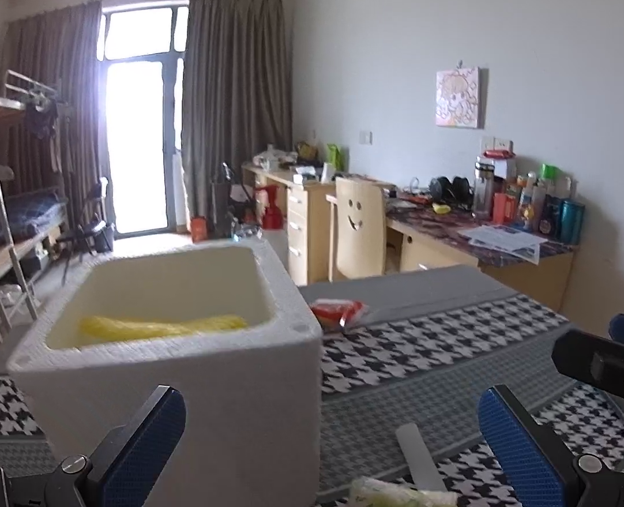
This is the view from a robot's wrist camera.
Q: Verify: the surface at (428,175) has smaller depth from the camera than the surface at (537,95). Answer in JSON.
A: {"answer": false}
Q: What distance separates the surface at (49,140) from the camera in centimetres? Answer in JSON.
A: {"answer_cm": 258}
Q: Does the surface at (511,334) appear closer to the camera than the surface at (116,229) in this picture? Answer in JSON.
A: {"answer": true}
